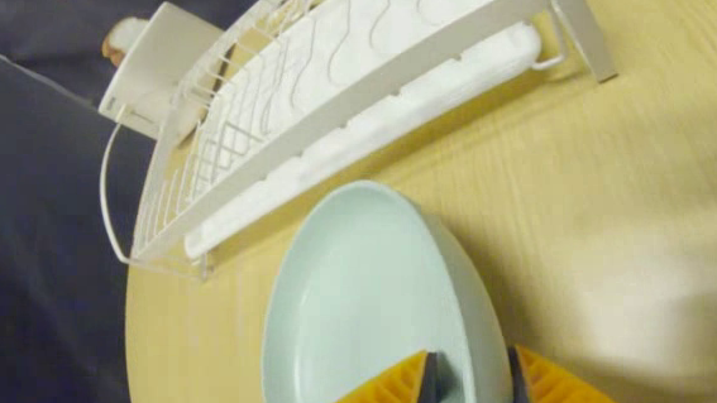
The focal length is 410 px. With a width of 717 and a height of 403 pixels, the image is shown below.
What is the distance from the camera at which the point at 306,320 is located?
0.245 meters

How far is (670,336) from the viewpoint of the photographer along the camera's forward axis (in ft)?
0.358

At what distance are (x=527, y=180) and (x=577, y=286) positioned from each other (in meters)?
0.065

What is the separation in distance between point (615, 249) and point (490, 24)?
4.58 inches

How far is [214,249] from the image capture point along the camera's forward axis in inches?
15.62

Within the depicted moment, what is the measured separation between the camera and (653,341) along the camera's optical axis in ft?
0.371

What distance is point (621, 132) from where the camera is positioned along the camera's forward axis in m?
0.156

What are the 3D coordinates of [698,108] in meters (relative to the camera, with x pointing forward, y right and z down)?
(0.131, 0.149, -0.050)

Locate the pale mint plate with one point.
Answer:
(362, 311)

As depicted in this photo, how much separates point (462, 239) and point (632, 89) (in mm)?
123

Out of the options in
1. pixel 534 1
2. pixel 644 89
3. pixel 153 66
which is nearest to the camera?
pixel 534 1

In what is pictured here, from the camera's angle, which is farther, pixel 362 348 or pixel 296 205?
pixel 296 205

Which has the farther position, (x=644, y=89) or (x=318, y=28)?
(x=318, y=28)

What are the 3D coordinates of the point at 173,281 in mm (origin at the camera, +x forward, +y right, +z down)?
(464, -238, 110)

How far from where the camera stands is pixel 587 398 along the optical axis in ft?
0.293

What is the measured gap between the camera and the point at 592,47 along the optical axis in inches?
5.78

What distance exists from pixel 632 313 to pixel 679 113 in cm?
10.8

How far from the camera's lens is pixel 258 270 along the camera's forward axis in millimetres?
323
